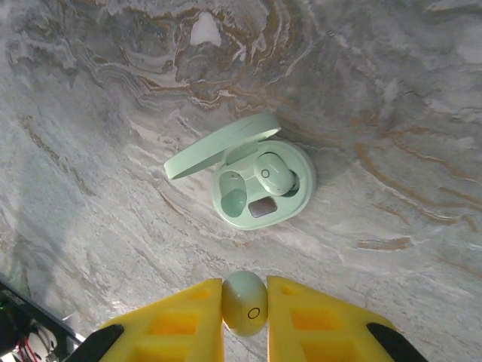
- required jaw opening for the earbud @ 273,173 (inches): 0.6
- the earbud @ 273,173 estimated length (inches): 0.9
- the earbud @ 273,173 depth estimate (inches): 5.6
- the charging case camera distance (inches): 6.1
